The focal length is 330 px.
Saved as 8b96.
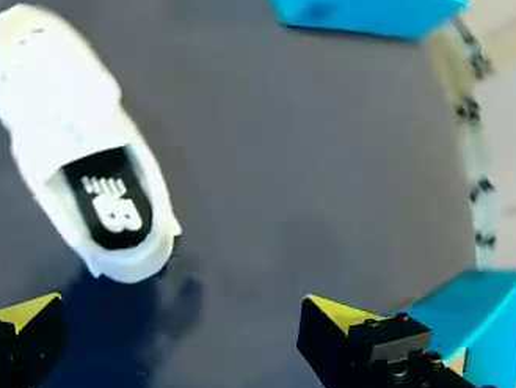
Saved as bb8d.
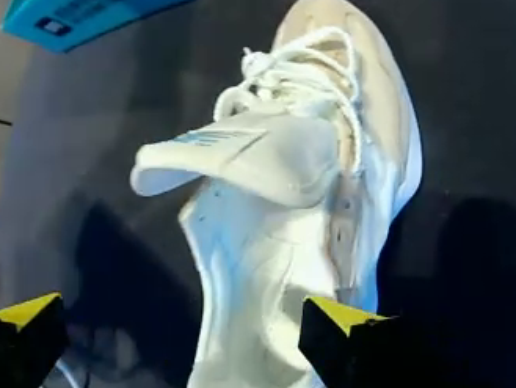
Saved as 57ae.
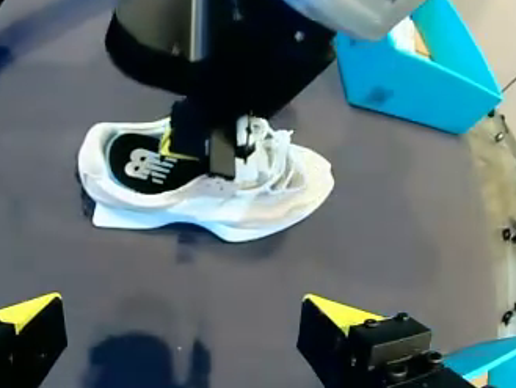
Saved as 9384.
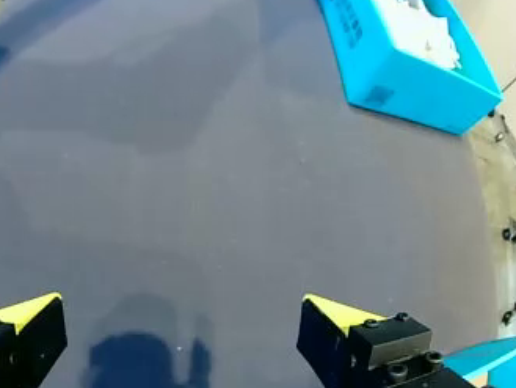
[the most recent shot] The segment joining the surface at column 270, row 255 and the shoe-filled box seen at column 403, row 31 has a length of 46.4 cm.
